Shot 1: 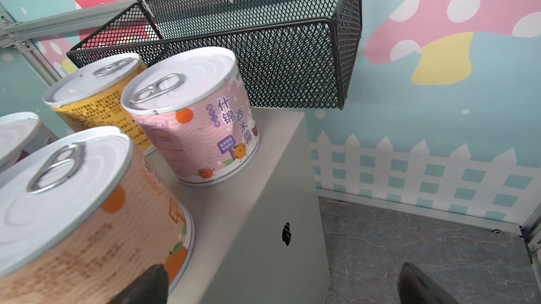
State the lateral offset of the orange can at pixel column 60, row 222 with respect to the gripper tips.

left: 3.0 inches

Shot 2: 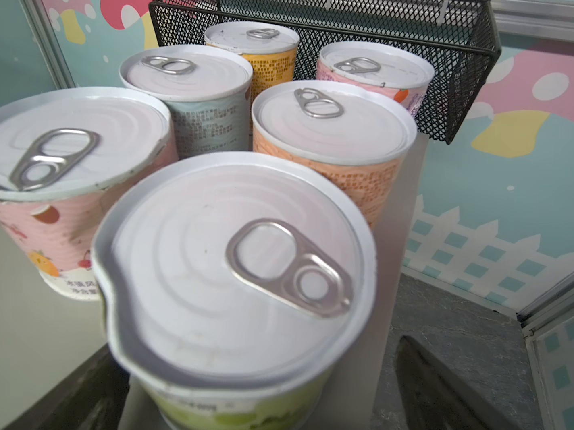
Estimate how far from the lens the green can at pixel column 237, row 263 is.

2.8 inches

